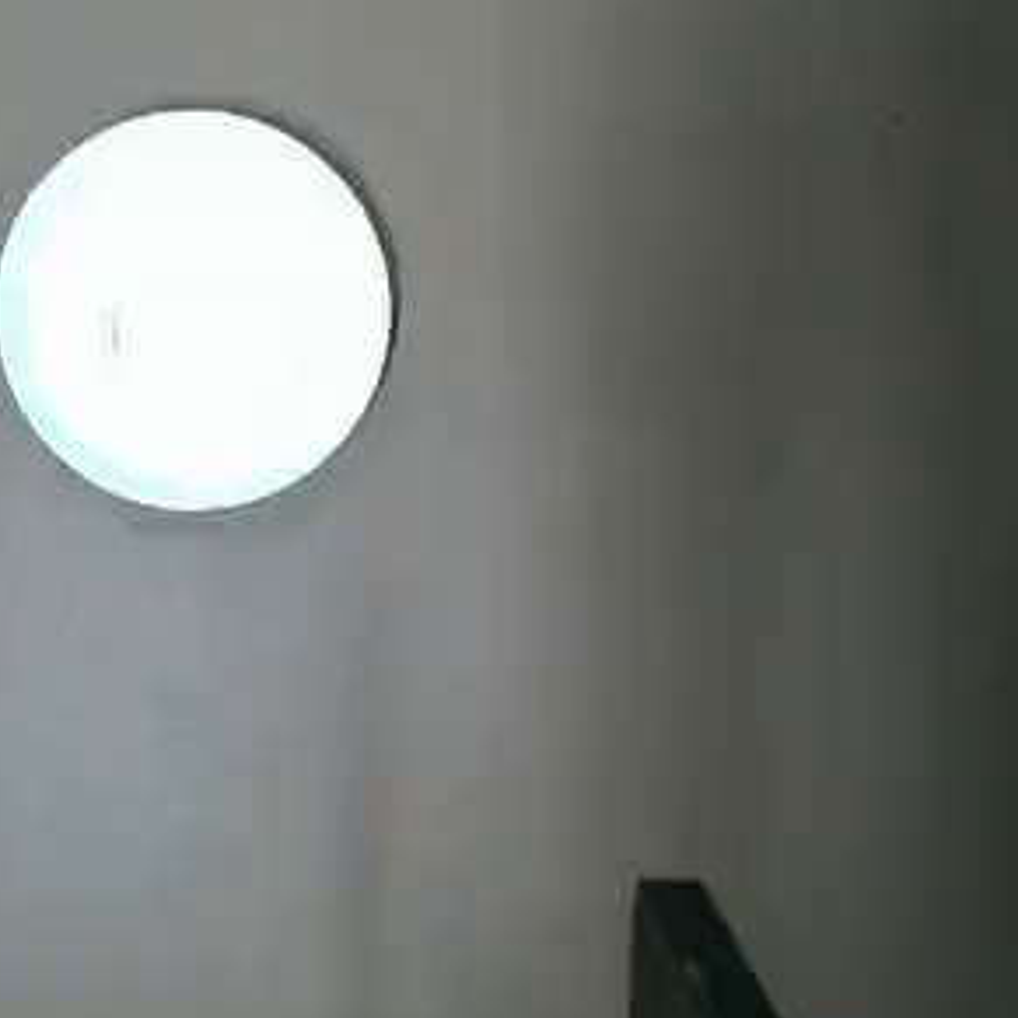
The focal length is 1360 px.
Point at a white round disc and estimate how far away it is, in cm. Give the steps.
Location: (194, 285)
Edges: (53, 170), (332, 450)
Size in the image = sqrt((332 - 53)^2 + (450 - 170)^2) = 395 px
Real size ≈ 18.5 cm
Depth = focal length * real size / size in the image = 1360 * 18.5 / 395 = 63.7 cm
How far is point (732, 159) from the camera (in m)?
0.64
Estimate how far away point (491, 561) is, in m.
0.66
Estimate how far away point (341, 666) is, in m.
0.66
